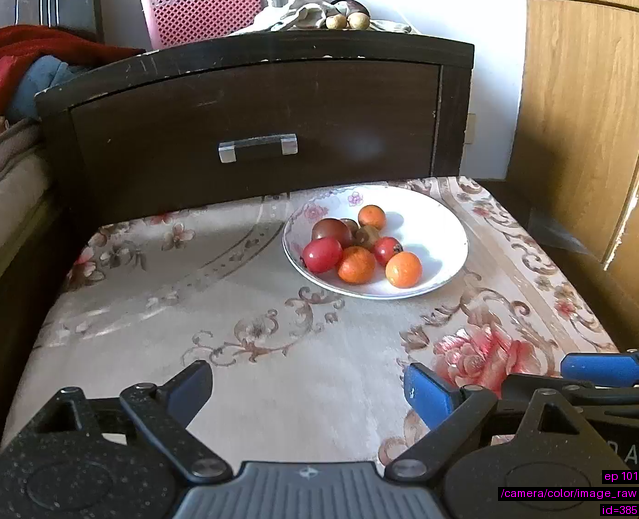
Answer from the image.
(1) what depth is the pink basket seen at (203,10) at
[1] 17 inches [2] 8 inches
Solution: 1
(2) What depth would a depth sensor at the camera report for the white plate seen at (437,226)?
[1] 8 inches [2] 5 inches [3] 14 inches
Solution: 3
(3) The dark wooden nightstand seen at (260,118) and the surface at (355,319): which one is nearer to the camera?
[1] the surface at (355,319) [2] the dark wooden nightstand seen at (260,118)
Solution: 1
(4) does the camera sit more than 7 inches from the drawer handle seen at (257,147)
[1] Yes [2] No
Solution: 1
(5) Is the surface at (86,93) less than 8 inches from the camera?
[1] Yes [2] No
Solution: 2
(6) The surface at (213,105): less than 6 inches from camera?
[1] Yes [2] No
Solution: 2
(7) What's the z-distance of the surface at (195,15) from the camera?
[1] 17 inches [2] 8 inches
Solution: 1
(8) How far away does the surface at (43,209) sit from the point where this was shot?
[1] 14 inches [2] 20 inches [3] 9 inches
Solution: 1
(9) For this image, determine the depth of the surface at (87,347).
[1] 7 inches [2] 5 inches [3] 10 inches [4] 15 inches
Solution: 3
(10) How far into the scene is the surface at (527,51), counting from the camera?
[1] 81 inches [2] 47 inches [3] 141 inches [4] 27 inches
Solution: 4
